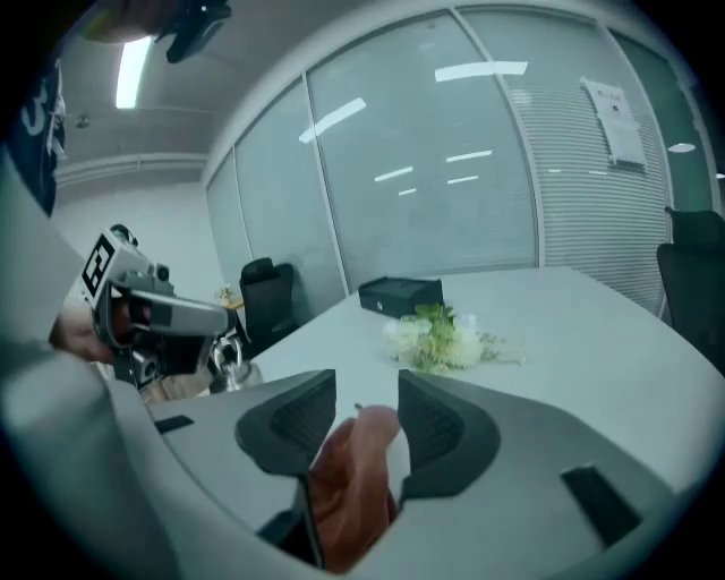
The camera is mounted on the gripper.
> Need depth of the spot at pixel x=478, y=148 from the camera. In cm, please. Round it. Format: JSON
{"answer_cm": 57}
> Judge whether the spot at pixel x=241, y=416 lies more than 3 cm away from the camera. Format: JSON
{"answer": true}
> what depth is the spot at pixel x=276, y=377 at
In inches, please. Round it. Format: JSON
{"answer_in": 12}
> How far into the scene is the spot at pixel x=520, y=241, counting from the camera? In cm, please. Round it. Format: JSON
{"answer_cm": 62}
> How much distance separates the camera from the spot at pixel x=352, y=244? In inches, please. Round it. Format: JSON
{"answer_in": 40}
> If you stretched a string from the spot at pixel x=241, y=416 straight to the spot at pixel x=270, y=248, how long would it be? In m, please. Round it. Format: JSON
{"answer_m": 1.63}
